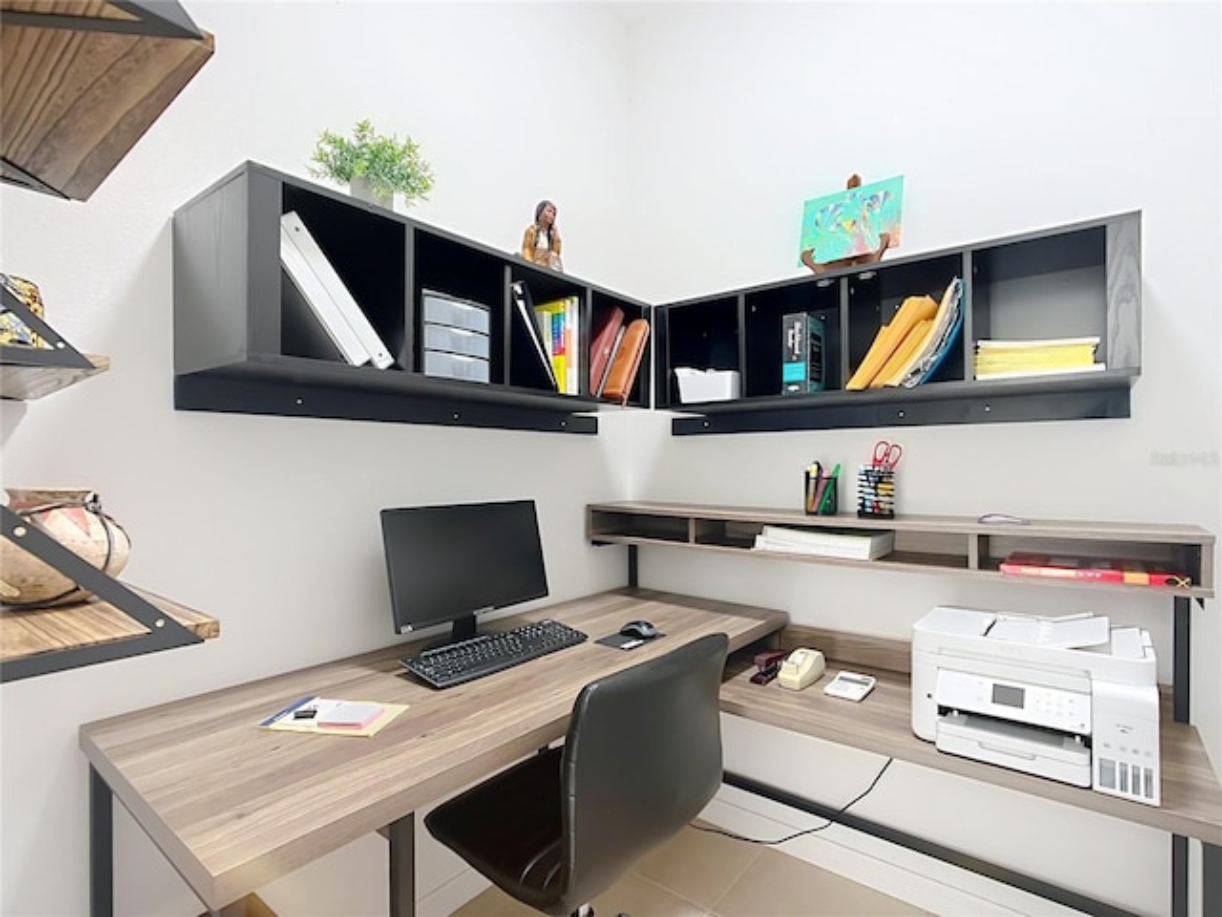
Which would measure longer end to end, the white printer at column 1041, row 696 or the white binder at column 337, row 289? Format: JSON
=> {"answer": "white printer"}
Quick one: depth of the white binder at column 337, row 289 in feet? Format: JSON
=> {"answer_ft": 4.4}
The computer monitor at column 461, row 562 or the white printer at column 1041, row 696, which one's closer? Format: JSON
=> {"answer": "white printer"}
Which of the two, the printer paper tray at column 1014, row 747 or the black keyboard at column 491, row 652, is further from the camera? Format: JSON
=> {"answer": "black keyboard"}
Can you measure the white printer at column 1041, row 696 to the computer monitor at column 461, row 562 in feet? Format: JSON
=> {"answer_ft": 3.7}
